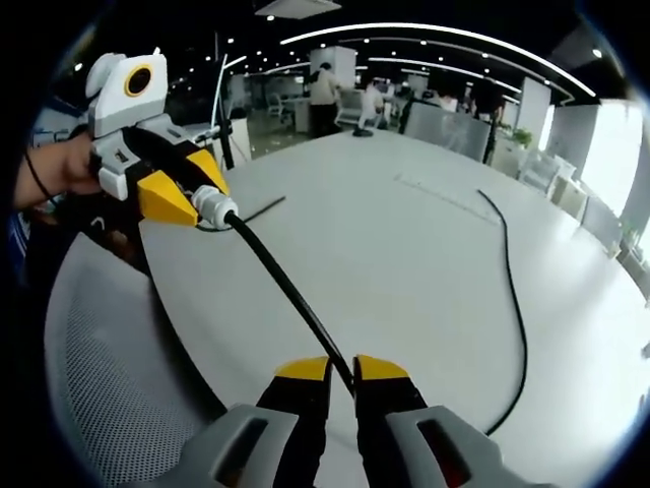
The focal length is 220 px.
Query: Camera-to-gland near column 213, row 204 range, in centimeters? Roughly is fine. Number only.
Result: 11
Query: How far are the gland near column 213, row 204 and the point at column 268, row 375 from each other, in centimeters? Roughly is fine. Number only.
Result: 18
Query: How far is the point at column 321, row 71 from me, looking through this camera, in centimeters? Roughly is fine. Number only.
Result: 239
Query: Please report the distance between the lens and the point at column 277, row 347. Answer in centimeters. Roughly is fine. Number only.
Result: 22
